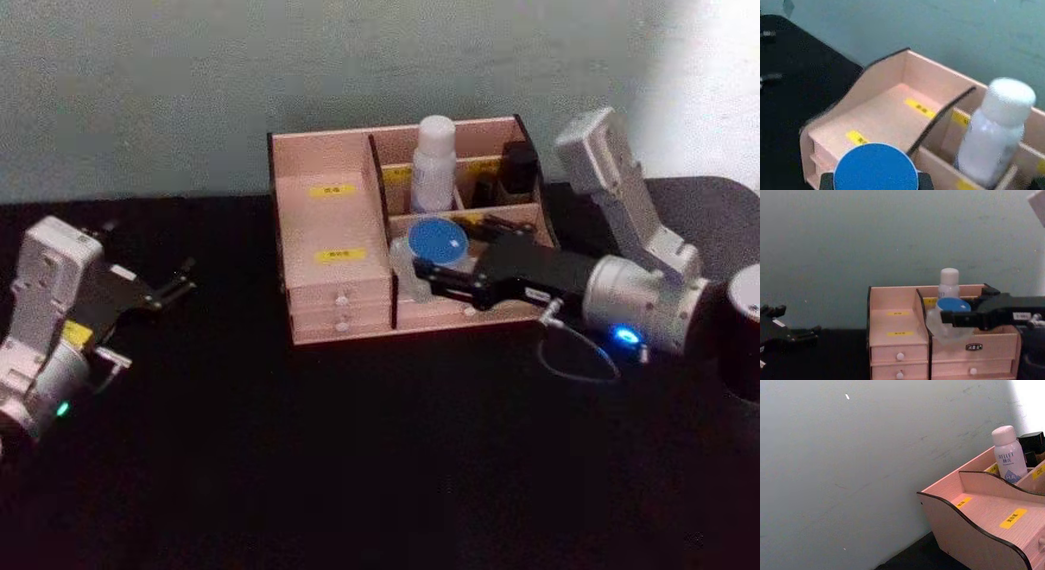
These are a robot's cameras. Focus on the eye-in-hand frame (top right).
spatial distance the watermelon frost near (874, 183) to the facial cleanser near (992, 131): 0.127 m.
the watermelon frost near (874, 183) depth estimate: 0.148 m.
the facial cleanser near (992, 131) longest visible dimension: 0.099 m.
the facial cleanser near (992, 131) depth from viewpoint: 0.224 m.
